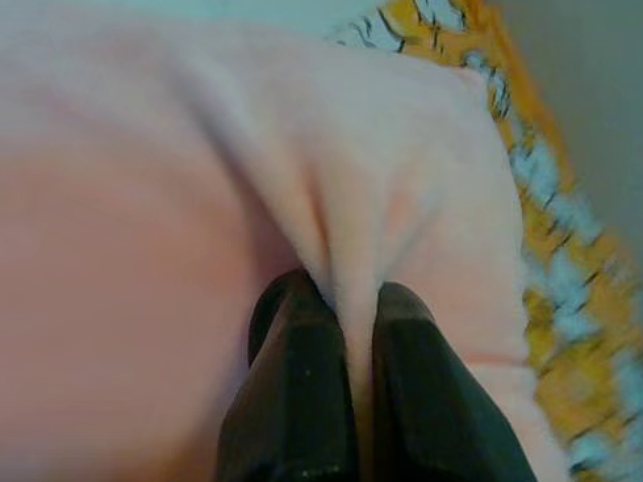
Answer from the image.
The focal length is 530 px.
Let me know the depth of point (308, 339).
around 0.073 m
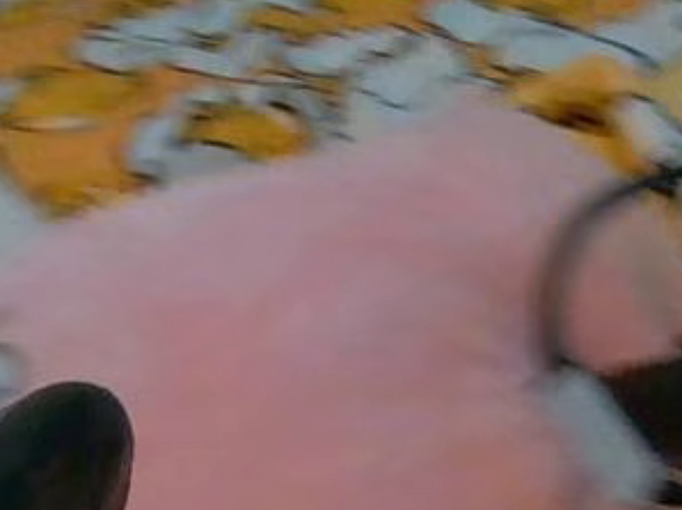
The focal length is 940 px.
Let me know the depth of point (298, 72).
around 0.774 m
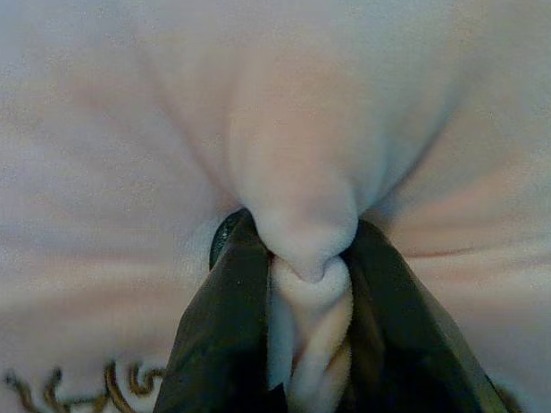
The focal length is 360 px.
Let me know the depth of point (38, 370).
around 0.093 m
